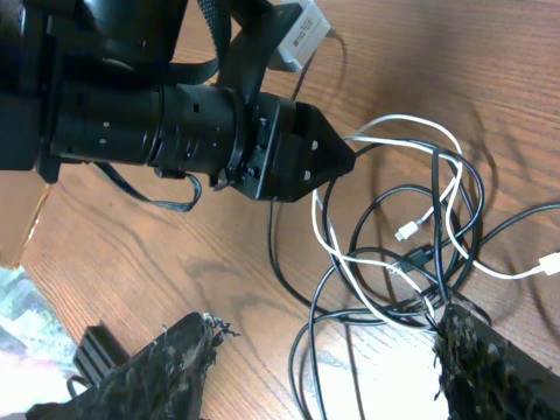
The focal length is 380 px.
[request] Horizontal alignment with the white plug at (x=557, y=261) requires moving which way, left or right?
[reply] right
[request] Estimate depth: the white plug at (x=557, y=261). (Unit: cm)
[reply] 29.2
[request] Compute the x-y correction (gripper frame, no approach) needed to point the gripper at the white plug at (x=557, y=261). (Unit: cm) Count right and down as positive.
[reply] (18.8, 8.8)
